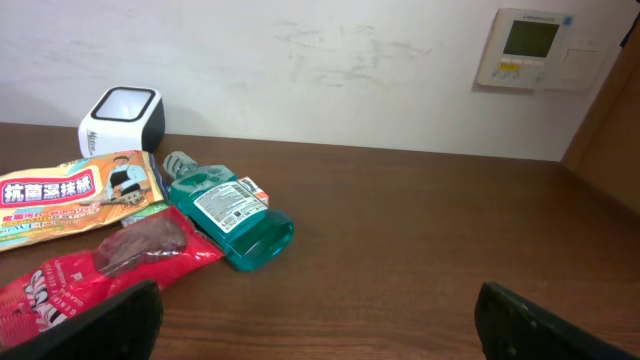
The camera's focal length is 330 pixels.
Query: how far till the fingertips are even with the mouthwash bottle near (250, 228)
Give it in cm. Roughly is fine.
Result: The mouthwash bottle near (250, 228): 21 cm.
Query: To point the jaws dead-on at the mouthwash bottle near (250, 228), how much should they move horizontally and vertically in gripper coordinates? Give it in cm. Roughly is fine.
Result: It's 7 cm to the left and 11 cm down.
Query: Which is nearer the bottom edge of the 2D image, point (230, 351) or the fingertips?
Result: Point (230, 351) is closer to the bottom edge than the fingertips.
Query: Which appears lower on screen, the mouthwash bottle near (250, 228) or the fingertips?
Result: In the camera image, the fingertips appear lower than the mouthwash bottle near (250, 228).
